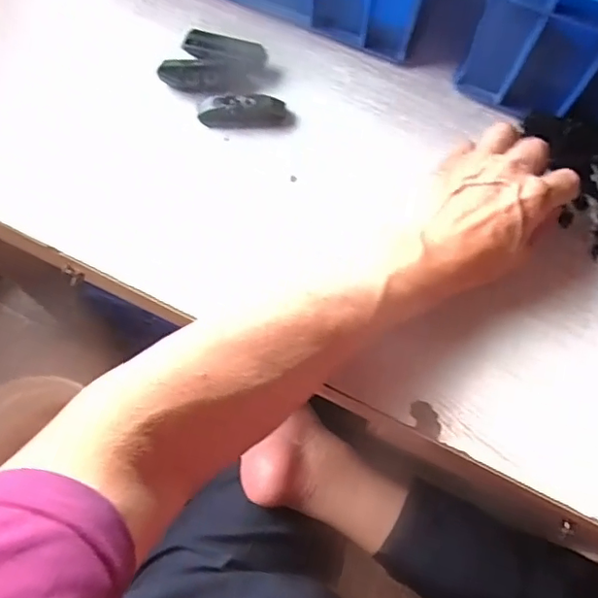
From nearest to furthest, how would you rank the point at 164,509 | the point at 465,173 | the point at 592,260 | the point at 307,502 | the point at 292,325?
the point at 164,509
the point at 292,325
the point at 465,173
the point at 592,260
the point at 307,502

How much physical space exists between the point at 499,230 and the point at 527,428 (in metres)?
0.142

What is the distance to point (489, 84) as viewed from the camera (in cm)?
45.5

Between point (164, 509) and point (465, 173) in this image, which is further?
point (465, 173)

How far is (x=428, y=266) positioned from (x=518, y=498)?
217mm

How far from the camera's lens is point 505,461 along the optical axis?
373 mm

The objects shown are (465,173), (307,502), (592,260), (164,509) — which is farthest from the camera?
(307,502)

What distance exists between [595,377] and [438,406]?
12.2 centimetres

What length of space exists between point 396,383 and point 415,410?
2.4 centimetres

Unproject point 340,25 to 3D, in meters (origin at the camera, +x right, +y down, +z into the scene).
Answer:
(0.035, -0.235, 0.468)

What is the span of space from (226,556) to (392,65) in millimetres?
463

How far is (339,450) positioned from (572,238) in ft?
0.964

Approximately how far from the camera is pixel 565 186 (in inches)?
14.84

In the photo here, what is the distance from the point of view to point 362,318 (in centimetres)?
34.2

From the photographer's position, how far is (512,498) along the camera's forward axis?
1.447 feet

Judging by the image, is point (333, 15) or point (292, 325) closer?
point (292, 325)

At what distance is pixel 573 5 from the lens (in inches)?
14.23

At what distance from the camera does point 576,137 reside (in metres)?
0.459

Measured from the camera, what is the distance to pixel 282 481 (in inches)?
20.18

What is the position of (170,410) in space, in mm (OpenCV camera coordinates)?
(-64, 55, 270)

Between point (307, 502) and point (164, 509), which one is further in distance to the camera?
point (307, 502)

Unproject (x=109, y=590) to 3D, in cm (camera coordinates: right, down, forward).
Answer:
(-7.7, 11.8, 22.1)

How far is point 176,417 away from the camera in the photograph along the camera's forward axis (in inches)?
10.71
